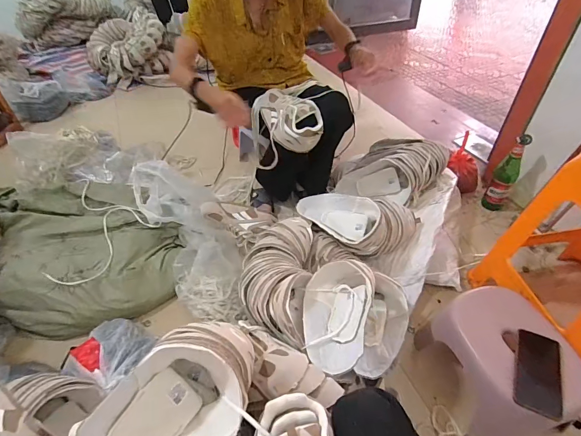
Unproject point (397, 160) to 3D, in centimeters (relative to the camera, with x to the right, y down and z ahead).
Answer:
(34.4, -18.4, 108.1)

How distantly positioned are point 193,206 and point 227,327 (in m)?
0.67

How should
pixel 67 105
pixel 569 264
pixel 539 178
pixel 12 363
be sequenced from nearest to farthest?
pixel 12 363 < pixel 569 264 < pixel 539 178 < pixel 67 105

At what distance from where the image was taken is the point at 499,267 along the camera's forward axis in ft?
2.93

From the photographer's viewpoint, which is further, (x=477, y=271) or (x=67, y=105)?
(x=67, y=105)

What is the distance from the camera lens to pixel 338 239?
957mm

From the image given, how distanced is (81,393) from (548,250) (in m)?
1.45

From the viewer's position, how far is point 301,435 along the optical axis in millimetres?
428

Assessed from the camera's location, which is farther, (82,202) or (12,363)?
(82,202)

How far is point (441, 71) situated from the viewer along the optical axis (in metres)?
2.36

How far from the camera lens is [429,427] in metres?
0.76

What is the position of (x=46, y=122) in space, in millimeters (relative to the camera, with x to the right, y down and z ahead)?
(-1486, -583, 2046)

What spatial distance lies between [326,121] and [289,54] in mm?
297

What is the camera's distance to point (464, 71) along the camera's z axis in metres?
2.35

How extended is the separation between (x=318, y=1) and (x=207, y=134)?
77.0cm

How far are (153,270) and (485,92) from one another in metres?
2.17

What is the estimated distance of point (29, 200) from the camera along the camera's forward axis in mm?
1188

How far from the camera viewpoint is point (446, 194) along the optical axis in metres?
1.12

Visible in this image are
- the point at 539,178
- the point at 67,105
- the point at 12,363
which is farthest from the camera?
the point at 67,105

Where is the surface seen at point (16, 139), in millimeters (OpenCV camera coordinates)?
(-1020, -292, 1255)

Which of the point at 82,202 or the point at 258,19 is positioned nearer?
the point at 258,19

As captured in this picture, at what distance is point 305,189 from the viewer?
1269mm

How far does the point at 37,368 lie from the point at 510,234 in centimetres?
128.2
